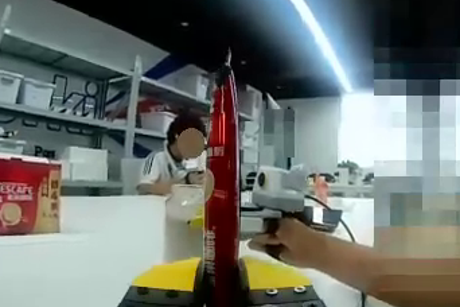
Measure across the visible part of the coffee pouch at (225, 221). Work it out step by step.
True span ~ 1.3 cm
Endpoints: (205, 221), (240, 221)
Span in the image = 240 - 205 = 35 px
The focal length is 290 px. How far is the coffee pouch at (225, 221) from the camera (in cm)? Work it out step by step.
Distance = focal length * true span / span in the image = 290 * 1.3 / 35 = 10.8 cm
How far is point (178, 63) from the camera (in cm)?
431.4
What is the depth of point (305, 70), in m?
4.938
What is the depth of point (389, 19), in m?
2.979
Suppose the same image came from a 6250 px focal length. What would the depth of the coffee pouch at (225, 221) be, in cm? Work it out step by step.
Distance = focal length * true span / span in the image = 6250 * 1.3 / 35 = 232.1 cm
